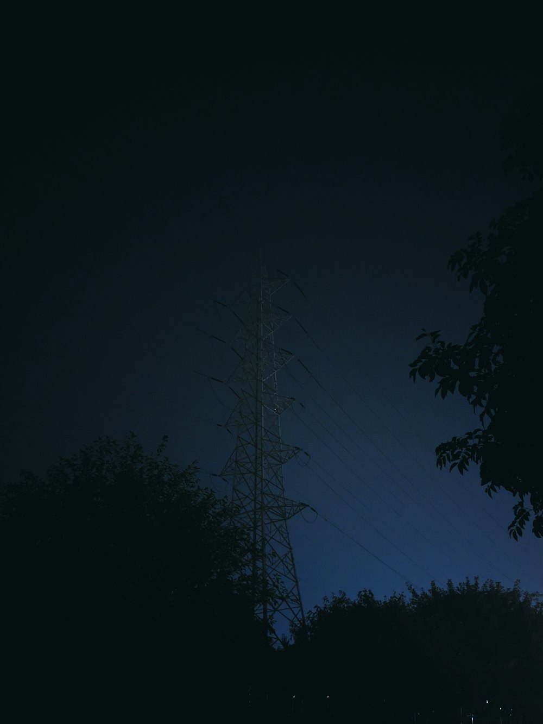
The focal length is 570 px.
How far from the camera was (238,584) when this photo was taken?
21.4m

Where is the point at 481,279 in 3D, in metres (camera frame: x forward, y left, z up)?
(9.12, -3.38, 1.33)

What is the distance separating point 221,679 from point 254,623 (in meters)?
2.14

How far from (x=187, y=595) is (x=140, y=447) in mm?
5649

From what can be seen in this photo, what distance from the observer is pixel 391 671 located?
30.2 m

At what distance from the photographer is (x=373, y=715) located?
2861cm

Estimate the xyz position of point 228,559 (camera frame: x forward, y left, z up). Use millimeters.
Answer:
(21000, 1581, -7310)

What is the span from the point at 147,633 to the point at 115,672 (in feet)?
4.52

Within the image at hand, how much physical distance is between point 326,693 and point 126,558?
14.4m

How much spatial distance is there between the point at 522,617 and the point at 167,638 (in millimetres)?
38905

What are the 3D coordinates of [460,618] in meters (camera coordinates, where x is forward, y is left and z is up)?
(44.16, -14.71, -20.03)

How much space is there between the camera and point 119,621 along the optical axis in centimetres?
1719

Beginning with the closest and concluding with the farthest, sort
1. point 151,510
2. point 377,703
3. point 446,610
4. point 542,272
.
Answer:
point 542,272 → point 151,510 → point 377,703 → point 446,610

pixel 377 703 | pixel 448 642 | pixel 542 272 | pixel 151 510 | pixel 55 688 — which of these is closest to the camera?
pixel 542 272

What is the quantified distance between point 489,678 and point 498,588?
31.2ft

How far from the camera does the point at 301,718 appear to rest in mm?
24750

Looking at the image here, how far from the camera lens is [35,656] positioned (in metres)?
16.0

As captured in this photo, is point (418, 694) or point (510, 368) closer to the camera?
point (510, 368)

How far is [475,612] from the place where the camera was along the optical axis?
43.8 metres

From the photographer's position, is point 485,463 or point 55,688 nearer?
point 485,463

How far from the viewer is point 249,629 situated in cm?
2052

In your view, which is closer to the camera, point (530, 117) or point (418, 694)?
point (530, 117)

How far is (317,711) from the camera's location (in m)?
25.7
